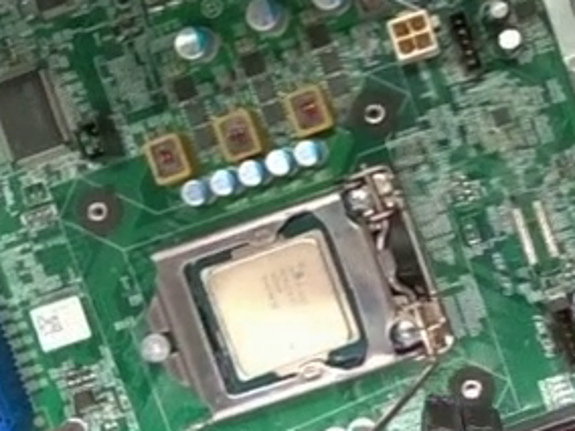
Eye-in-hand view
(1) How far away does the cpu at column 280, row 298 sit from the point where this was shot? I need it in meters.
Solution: 0.204 m
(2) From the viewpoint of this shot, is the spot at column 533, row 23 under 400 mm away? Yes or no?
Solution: Yes
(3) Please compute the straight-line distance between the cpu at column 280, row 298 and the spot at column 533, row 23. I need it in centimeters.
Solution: 9.4 cm
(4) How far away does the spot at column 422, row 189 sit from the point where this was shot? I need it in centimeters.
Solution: 20.2 cm
